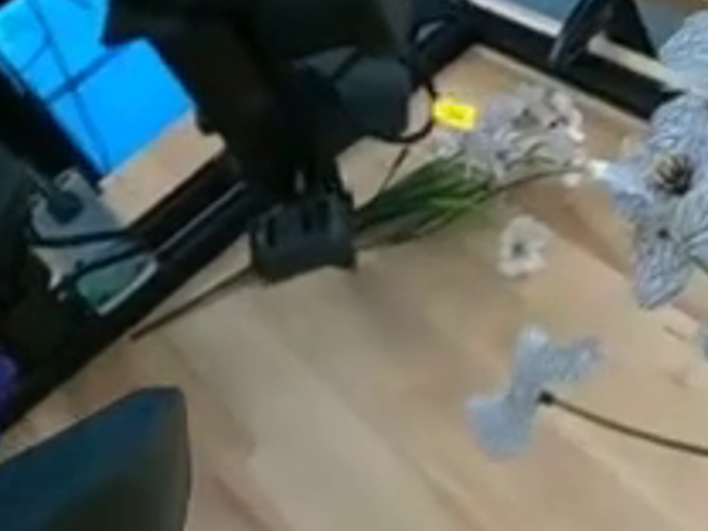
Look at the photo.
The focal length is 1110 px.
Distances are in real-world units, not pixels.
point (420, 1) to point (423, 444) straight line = 399 mm.
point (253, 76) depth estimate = 570 mm.
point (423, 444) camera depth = 590 mm.
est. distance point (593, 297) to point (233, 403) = 227 mm.
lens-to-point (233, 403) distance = 677 mm.
